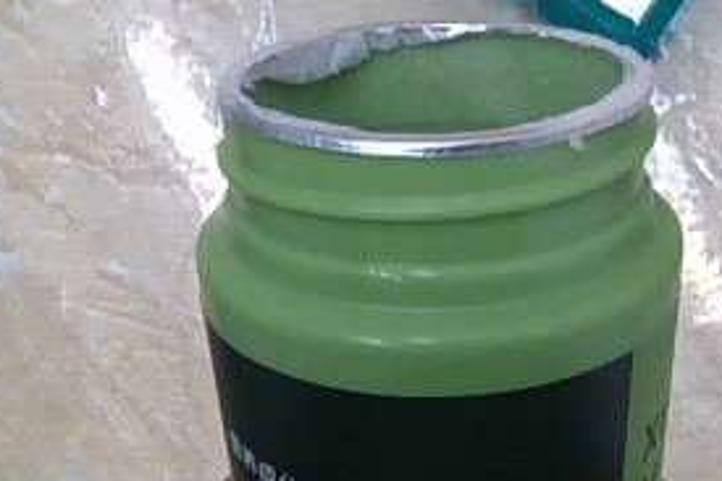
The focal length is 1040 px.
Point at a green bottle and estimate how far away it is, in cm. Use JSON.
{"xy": [439, 251], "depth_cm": 8.7}
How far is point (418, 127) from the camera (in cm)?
11.5
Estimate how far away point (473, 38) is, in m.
0.112
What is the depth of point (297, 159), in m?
0.086
